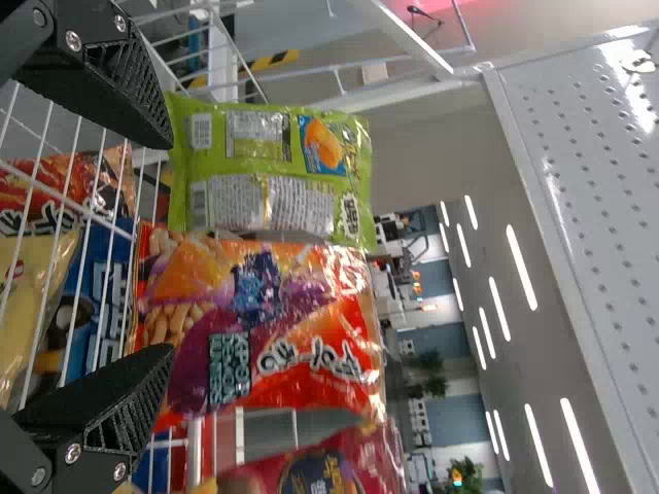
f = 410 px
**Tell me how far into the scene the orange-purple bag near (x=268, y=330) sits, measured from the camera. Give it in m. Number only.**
0.324

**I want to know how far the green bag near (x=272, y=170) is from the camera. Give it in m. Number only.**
0.398

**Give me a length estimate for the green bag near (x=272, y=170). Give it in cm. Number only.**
21.5

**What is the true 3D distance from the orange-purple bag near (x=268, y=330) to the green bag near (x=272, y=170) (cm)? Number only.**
16.0

